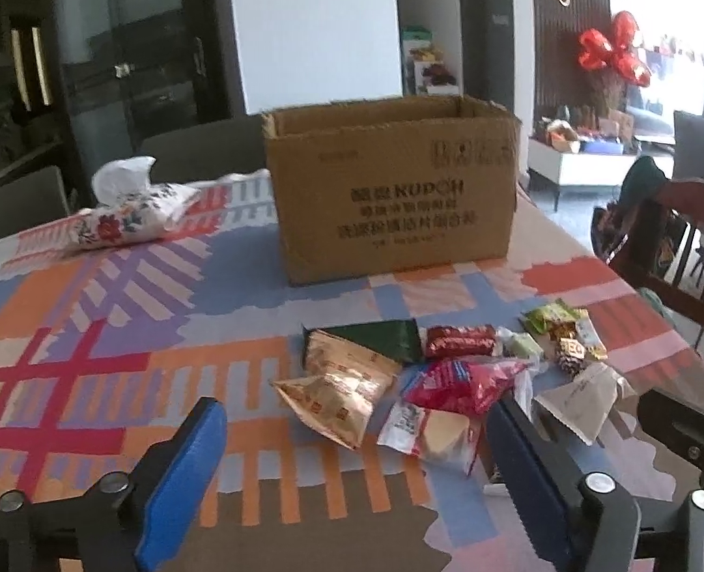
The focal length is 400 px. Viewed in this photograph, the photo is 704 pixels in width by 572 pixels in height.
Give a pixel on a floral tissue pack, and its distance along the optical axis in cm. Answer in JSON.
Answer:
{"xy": [133, 214], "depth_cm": 49.2}

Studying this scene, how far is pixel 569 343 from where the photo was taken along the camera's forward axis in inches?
10.24

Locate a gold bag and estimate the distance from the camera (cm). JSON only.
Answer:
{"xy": [338, 388], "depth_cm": 22.8}

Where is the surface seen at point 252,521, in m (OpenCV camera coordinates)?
(-0.056, 0.130, 0.189)

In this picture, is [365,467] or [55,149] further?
[55,149]

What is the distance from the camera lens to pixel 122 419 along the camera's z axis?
253 mm

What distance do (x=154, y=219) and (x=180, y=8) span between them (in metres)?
1.243

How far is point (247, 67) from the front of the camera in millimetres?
1259

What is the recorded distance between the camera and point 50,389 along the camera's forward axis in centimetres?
27.8

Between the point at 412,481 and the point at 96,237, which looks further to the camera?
the point at 96,237

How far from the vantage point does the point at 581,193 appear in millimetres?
2262

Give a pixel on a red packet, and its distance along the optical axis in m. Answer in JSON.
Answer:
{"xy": [459, 385], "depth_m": 0.235}

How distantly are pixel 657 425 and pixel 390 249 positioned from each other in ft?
0.952

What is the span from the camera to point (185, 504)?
7.9 cm

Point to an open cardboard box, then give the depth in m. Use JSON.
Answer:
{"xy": [394, 191], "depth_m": 0.340}

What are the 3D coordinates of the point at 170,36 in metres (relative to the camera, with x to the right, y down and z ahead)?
(-0.698, -0.968, 1.211)

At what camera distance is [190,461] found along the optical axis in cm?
8.6

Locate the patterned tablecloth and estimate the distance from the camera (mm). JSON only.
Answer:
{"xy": [101, 349], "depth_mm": 324}

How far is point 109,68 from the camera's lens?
1224mm

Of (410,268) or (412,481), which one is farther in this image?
(410,268)

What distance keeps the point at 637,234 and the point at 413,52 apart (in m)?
3.871

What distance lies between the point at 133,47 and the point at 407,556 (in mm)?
1744
